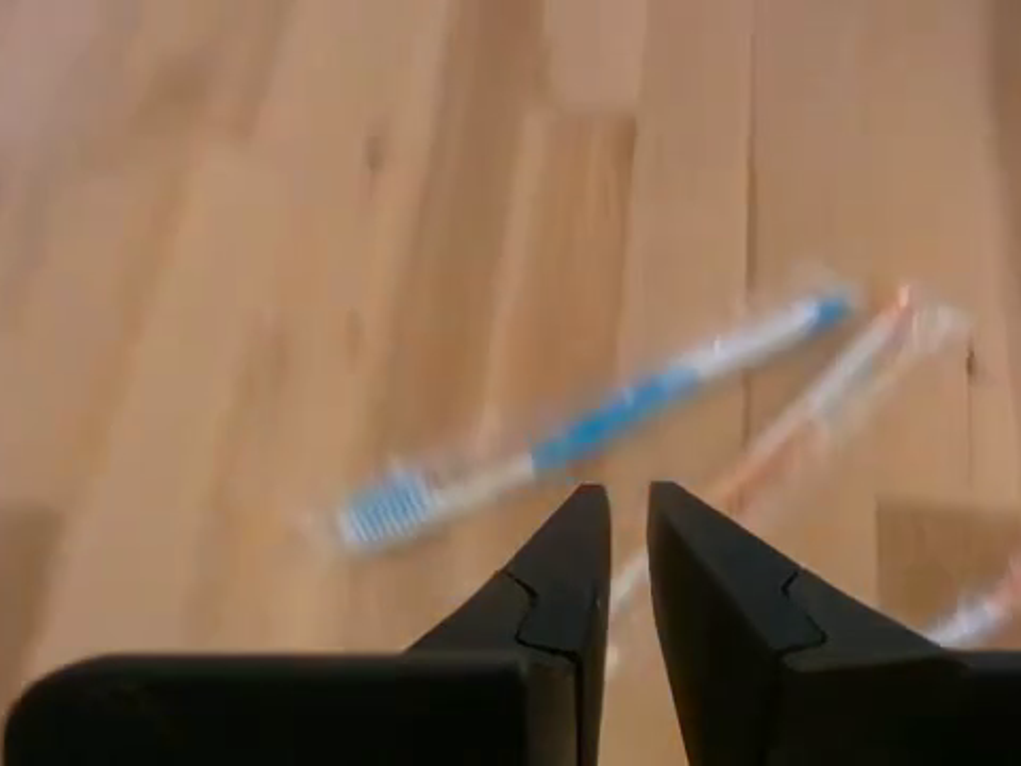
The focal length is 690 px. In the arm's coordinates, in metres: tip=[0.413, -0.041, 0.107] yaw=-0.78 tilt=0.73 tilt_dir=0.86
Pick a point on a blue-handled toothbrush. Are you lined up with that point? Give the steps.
Blue-handled toothbrush: pixel (407, 503)
Going straight down, the gripper lands at: (627, 586)
Gap right in the image: about -0.071 m
Gap up in the image: about 0.026 m
Image right, in the arm's axes = (cos(yaw), sin(yaw)) = (cos(-0.78), sin(-0.78)) = (0.711, -0.703)
Image up, in the arm's axes = (-sin(yaw), cos(yaw)) = (0.703, 0.711)
Move = gap right * image right + gap up * image up = -0.071 * (0.711, -0.703) + 0.026 * (0.703, 0.711) = (-0.032, 0.068) m
New position = tip + move = (0.413, -0.041) + (-0.032, 0.068) = (0.381, 0.027) m
Distance to move = sqrt((-0.032)^2 + 0.068^2) = 0.075 m
Lined up (within 0.02 m)? 0.075 >= 0.02, so no
